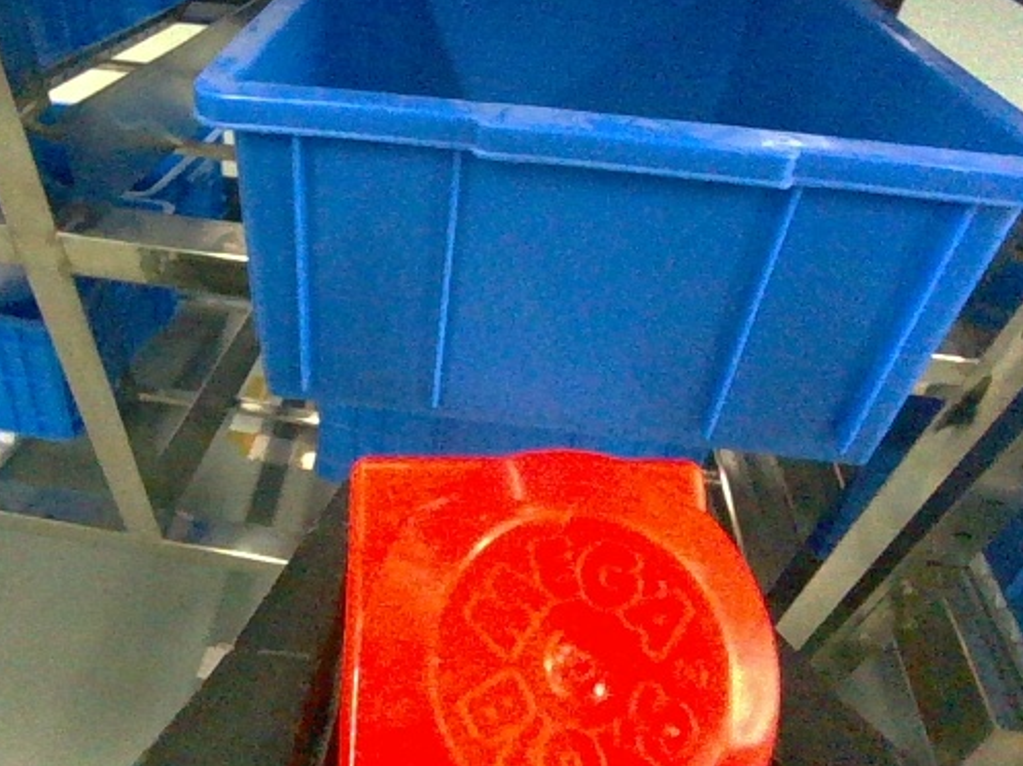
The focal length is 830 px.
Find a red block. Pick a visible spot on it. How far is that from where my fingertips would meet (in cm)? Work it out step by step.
Where the fingertips would meet: pixel (488, 505), depth ≈ 10.1 cm
Red block: pixel (554, 633), depth ≈ 6.4 cm
Forward = object depth - fingertip depth = 6.4 - 10.1 = -3.7 cm
Right of the fingertips ≈ 0.2 cm
Down from the fingertips ≈ 0.2 cm
Total distance = √(forward² + right² + down²) = √((-3.7)² + 0.2² + 0.2²) = 3.7 cm
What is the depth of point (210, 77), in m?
0.343
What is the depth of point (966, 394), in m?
0.562
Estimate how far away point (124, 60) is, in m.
1.055
